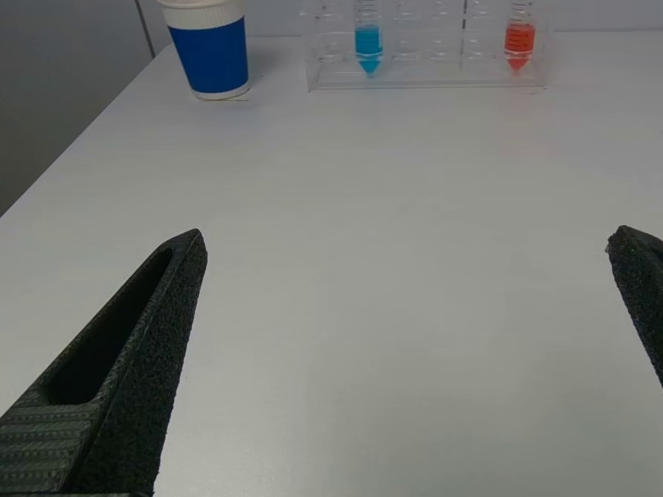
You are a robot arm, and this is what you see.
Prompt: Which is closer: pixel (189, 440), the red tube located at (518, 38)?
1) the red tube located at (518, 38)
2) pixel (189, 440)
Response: 2

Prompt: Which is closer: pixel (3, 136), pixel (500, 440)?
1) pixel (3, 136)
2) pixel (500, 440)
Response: 2

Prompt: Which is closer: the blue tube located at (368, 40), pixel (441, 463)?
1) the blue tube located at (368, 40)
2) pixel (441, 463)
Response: 2

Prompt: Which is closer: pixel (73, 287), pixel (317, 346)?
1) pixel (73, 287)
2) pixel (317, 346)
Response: 2

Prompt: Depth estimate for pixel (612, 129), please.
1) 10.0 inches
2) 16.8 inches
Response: 2

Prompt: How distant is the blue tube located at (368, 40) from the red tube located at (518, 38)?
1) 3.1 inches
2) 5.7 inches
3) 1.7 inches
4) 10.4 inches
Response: 2

